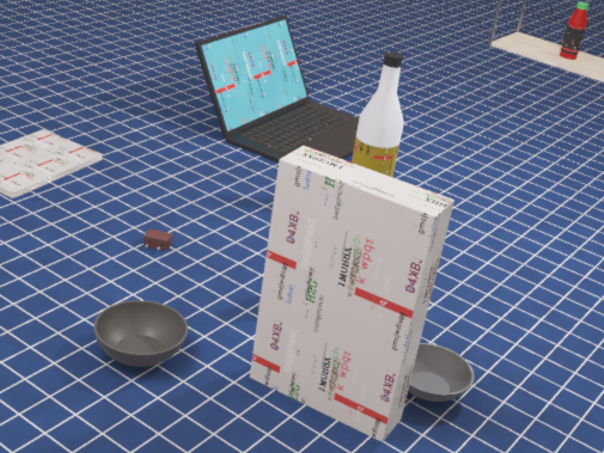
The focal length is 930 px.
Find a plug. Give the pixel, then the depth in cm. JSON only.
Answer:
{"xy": [158, 239], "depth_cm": 146.6}

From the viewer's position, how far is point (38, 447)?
3.470 ft

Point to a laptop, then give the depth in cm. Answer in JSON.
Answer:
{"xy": [269, 95], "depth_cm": 199.3}

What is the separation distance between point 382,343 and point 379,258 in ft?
0.36

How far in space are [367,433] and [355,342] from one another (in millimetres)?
127

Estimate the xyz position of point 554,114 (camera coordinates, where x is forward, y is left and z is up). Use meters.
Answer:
(2.284, -0.620, 0.276)

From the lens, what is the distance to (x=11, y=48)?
217.6 centimetres

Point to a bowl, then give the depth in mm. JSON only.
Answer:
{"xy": [439, 374], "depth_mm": 1277}

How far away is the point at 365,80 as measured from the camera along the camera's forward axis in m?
2.31

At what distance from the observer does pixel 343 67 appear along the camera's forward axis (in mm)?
2378

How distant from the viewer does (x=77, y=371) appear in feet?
3.89

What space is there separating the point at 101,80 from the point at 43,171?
0.50 meters

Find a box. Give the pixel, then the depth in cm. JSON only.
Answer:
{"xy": [346, 288], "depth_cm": 108.8}

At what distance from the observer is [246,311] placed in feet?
4.45

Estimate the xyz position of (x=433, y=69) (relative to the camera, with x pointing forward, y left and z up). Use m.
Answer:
(2.460, -0.348, 0.415)

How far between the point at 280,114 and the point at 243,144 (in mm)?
194

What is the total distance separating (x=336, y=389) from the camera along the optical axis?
1152mm

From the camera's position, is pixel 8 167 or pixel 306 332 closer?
pixel 306 332

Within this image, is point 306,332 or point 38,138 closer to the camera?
point 306,332

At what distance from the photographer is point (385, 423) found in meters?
1.13

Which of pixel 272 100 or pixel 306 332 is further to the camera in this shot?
pixel 272 100
